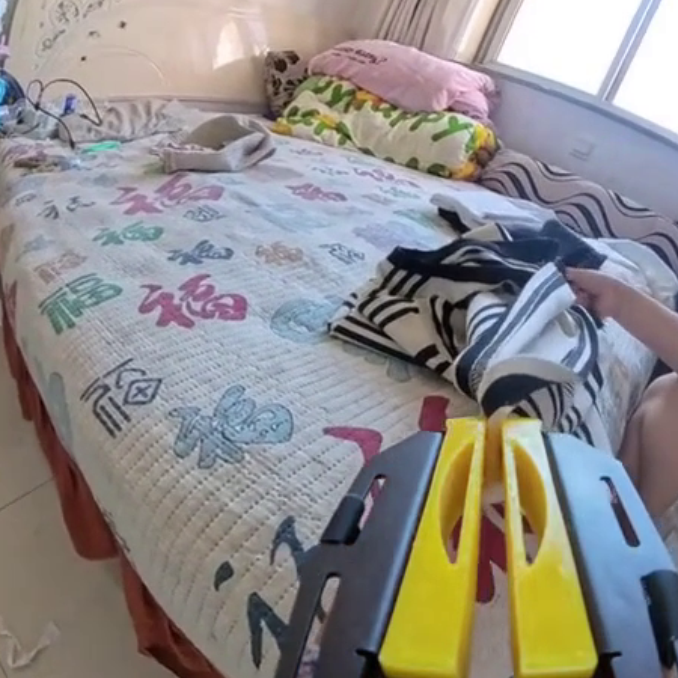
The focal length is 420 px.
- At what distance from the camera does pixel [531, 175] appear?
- 1.65m
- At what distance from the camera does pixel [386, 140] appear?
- 1.72m
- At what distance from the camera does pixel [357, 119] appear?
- 1.78m
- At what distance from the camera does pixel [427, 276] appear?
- 0.46m
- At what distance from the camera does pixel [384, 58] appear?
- 1.86m
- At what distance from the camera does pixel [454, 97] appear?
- 1.78m
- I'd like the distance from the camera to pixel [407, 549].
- 0.08m
